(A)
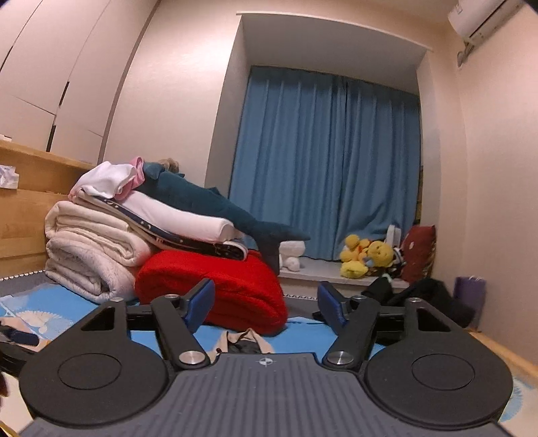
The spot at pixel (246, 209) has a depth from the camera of two hundred eight centimetres.
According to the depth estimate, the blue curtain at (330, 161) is two hundred six centimetres from the camera.
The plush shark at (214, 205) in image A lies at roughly one hundred nine centimetres from the camera.
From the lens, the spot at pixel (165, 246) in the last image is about ninety-eight centimetres away.
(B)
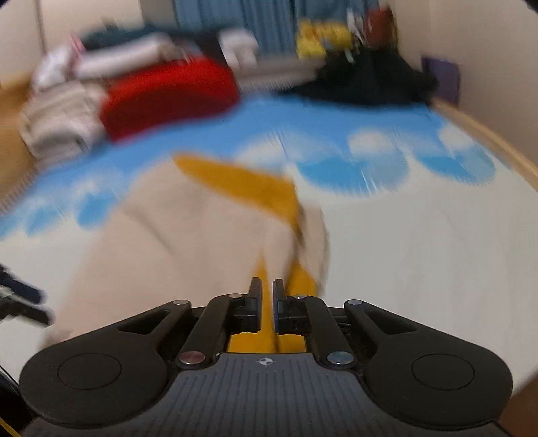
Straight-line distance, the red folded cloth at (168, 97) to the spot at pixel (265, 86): sixty-three centimetres.
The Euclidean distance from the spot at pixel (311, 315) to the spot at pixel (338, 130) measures seventy centimetres.
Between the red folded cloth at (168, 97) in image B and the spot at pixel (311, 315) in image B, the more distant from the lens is the red folded cloth at (168, 97) in image B.
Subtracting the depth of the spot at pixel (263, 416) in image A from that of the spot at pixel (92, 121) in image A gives one hundred twenty-two centimetres.
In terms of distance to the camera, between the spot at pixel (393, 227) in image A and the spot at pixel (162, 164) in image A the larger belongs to the spot at pixel (393, 227) in image A.
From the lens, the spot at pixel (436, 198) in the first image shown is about one hundred thirty-seven centimetres away.
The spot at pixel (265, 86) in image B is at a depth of one hundred twenty-four centimetres.
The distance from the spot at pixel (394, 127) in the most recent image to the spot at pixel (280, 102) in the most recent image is fifty centimetres.
